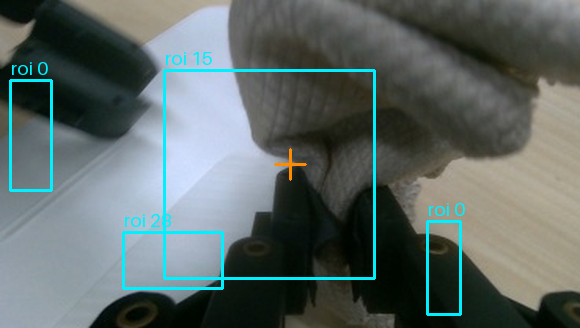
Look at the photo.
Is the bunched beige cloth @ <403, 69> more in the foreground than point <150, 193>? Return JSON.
{"answer": true}

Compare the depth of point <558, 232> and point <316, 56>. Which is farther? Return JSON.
{"answer": "point <558, 232>"}

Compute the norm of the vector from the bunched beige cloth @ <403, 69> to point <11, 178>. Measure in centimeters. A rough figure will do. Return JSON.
{"answer_cm": 14}

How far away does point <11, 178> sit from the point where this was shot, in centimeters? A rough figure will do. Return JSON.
{"answer_cm": 12}

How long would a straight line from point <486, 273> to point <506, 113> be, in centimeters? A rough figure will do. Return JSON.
{"answer_cm": 10}

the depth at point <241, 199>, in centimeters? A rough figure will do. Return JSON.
{"answer_cm": 12}

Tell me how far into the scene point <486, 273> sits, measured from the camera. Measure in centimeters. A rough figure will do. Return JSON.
{"answer_cm": 13}

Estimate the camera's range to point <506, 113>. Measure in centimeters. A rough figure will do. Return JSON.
{"answer_cm": 5}

